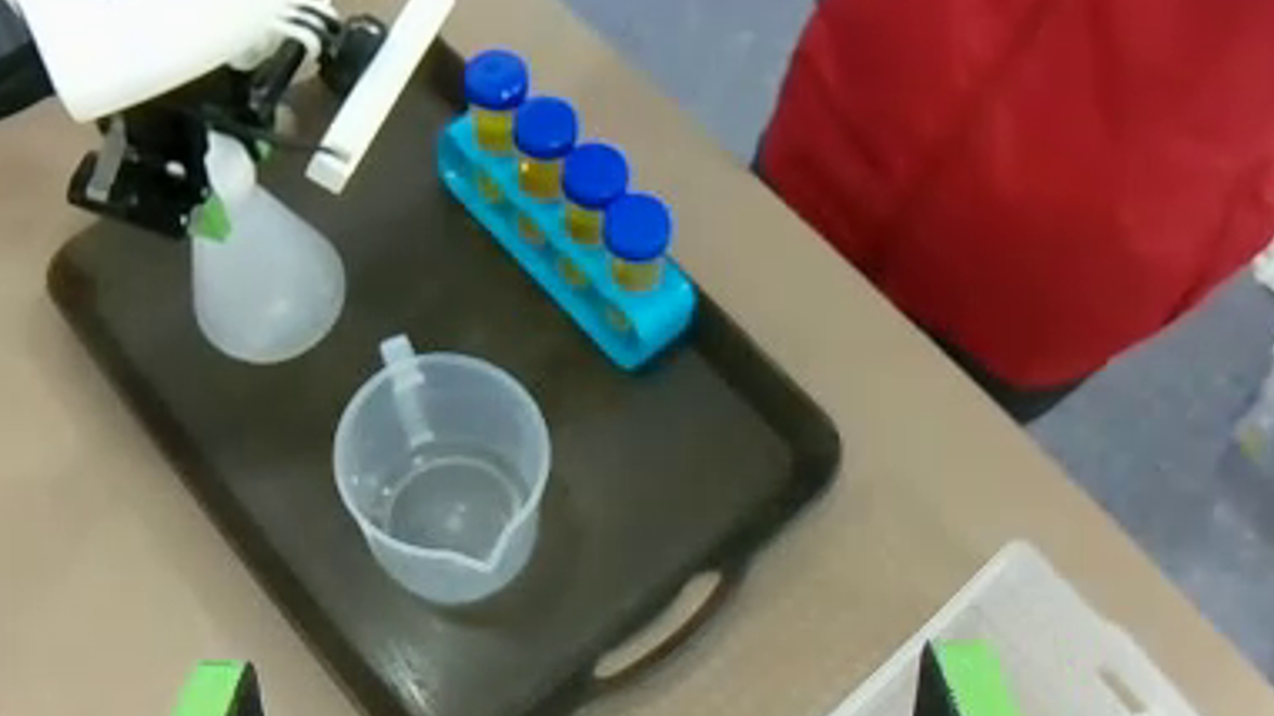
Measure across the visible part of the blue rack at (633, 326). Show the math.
Actual size ~ 17.6 cm
Edge pixels: (453, 121), (673, 341)
Size in the image = sqrt((673 - 453)**2 + (341 - 121)**2) = 311 px
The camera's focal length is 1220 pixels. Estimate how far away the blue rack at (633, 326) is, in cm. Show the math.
Depth = focal length * actual size / size in the image = 1220 * 17.6 / 311 = 69.0 cm
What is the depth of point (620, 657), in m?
0.604
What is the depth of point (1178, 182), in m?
0.612
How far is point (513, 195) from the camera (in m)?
0.653
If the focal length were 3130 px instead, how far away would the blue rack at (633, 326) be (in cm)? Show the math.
Depth = focal length * actual size / size in the image = 3130 * 17.6 / 311 = 177.1 cm
